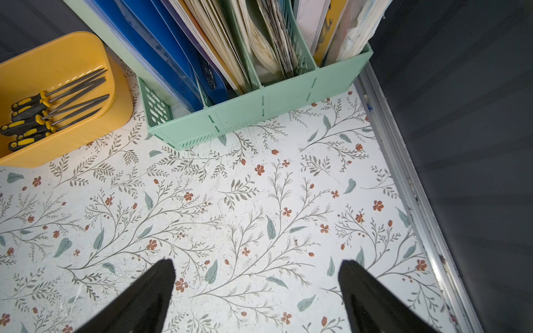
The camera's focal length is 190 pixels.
the green organiser @ (260, 113) above/below tool axis (wrist cam): up: 18 millimetres
the green organiser @ (260, 113) approach depth from the gripper tips: 256 millimetres
